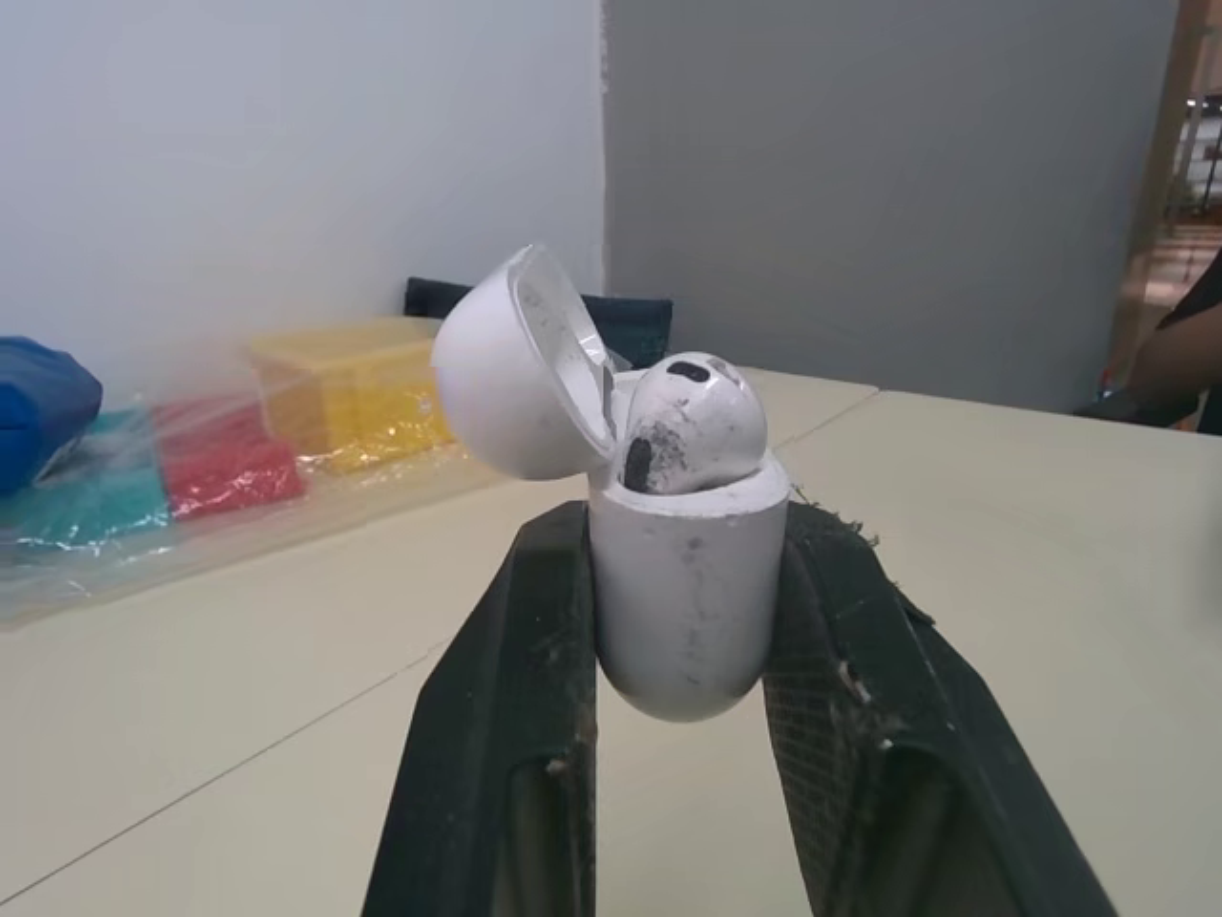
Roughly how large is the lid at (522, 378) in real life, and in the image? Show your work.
Real span ≈ 2.1 cm
Edge pixels: (478, 285), (569, 475)
Span in pixels = √((569 - 478)² + (475 - 285)²) = 211 px
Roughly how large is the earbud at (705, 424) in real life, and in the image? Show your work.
Real span ≈ 1.4 cm
Edge pixels: (627, 424), (766, 424)
Span in pixels = 766 - 627 = 139 px
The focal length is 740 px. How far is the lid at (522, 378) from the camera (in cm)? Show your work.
Distance = focal length × real span / span in pixels = 740 × 2.1 / 211 = 7.4 cm
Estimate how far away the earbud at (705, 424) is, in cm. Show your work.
Distance = focal length × real span / span in pixels = 740 × 1.4 / 139 = 7.5 cm
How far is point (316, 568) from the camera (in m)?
0.376
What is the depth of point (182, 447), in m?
0.431
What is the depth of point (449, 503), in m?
0.444
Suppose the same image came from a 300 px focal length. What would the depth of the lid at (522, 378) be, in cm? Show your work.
Distance = focal length × real span / span in pixels = 300 × 2.1 / 211 = 3.0 cm
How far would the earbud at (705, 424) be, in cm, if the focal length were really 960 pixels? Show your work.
Distance = focal length × real span / span in pixels = 960 × 1.4 / 139 = 9.7 cm
